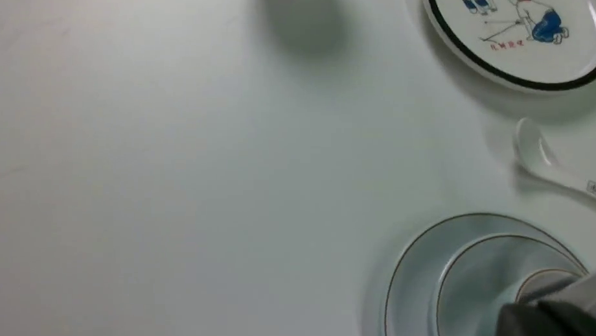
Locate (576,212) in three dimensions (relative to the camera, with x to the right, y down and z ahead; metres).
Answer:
(0.202, 0.032, 0.423)

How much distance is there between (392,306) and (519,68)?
0.23 meters

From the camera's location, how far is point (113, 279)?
0.33 meters

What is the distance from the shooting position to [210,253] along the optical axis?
1.128 feet

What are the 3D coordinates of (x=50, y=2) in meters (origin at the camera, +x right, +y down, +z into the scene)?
(-0.156, -0.104, 0.380)

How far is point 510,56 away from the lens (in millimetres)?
462

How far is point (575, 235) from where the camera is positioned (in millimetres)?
412

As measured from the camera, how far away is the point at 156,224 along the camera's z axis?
342mm

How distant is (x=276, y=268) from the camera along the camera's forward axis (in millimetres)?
351

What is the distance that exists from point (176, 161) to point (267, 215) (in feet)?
0.21

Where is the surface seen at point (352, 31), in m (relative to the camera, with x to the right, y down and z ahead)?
(0.040, -0.099, 0.432)

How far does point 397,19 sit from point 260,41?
111 mm

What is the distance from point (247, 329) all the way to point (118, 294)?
0.07 meters

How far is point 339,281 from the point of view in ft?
1.18

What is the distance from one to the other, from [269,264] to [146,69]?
0.15 metres

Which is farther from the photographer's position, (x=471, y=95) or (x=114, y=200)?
(x=471, y=95)

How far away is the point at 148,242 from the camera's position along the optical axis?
337mm

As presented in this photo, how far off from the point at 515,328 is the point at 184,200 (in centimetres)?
26.7

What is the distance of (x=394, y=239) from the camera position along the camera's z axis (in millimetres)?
382
